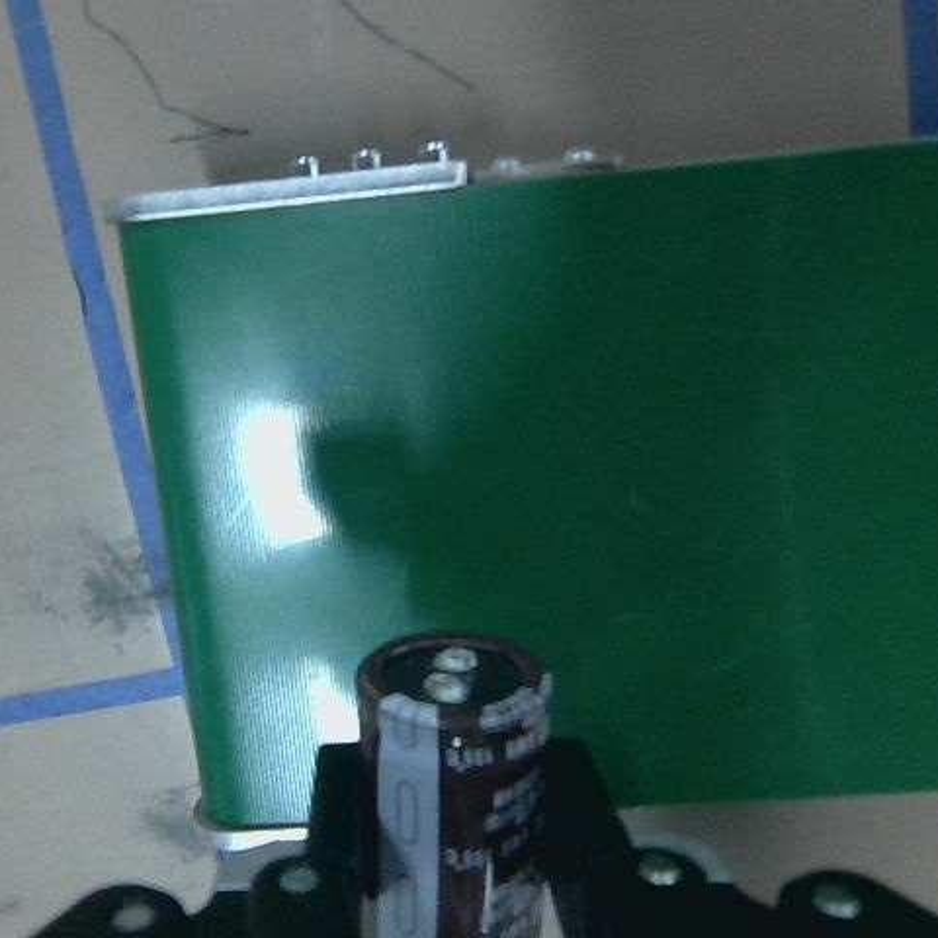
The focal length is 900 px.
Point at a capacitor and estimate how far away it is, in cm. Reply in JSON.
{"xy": [454, 704], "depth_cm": 12.6}
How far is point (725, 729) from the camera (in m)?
0.212
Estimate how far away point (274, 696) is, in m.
0.219
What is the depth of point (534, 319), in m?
0.198
